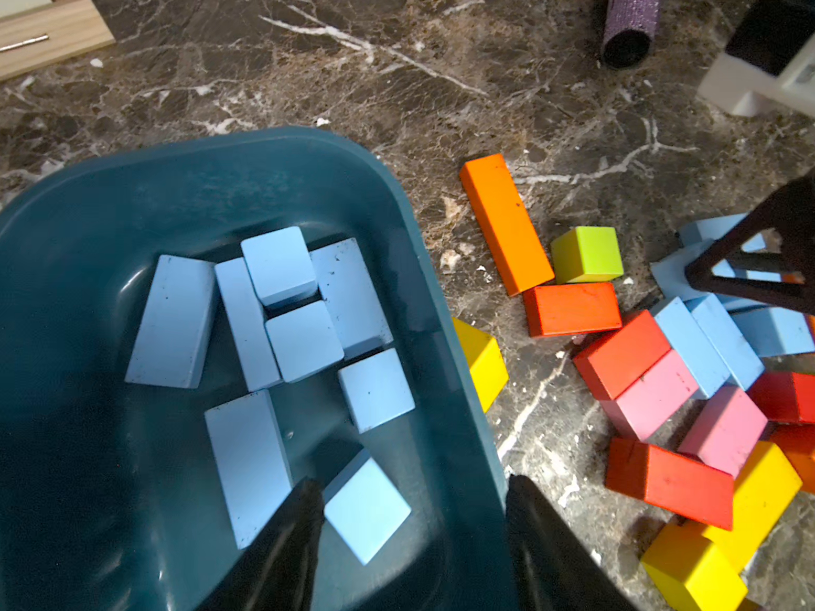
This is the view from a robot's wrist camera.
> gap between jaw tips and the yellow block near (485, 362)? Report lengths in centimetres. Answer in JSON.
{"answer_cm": 10.9}
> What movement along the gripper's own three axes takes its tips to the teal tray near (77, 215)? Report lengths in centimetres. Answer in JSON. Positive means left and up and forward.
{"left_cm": 13.6, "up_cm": 4.8, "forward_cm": 8.0}
